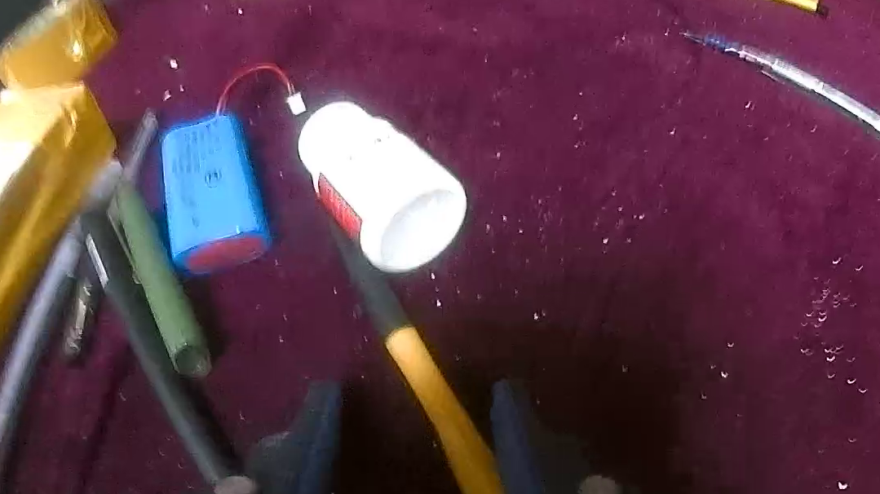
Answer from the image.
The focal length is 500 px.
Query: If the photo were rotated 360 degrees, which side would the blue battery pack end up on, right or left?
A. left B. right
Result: A.
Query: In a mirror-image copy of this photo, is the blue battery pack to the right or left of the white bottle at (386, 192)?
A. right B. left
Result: A.
